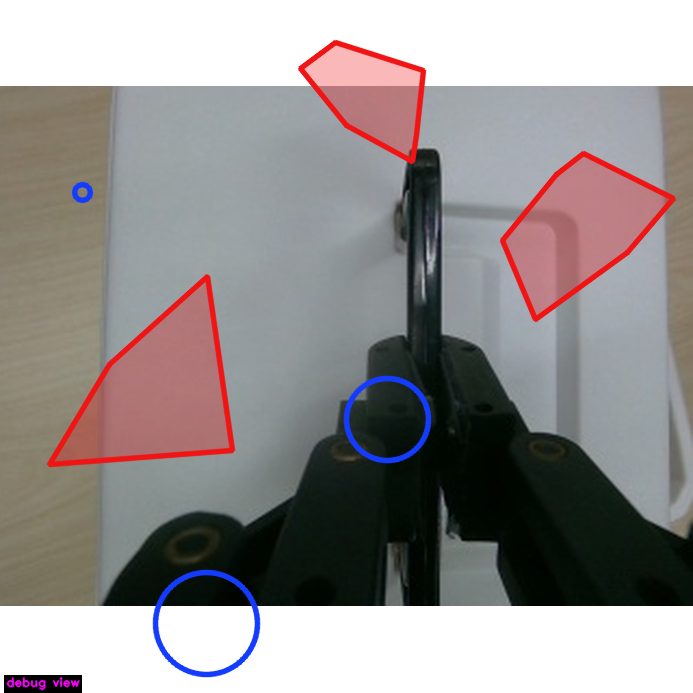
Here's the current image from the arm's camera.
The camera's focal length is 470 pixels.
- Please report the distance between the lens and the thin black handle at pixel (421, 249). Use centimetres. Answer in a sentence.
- The thin black handle at pixel (421, 249) lies at roughly 10 cm from the camera.
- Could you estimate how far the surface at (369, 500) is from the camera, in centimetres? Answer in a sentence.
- Measured from the camera, the surface at (369, 500) is 6 cm away.
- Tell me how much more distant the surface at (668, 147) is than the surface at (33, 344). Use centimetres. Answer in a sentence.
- The front-to-back separation from the surface at (33, 344) back to the surface at (668, 147) is 6 cm.
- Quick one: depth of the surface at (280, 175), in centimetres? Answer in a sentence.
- From where the picture was taken, the surface at (280, 175) is about 15 cm away.
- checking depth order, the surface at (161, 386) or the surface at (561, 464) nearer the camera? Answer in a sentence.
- Comparing how far the surface at (161, 386) and the surface at (561, 464) are from the camera, the nearer is the surface at (561, 464).
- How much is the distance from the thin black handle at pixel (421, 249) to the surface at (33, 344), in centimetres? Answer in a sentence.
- The distance of the thin black handle at pixel (421, 249) from the surface at (33, 344) is about 31 cm.
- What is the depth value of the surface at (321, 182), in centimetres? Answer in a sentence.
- The distance between the lens and the surface at (321, 182) is 16 cm.
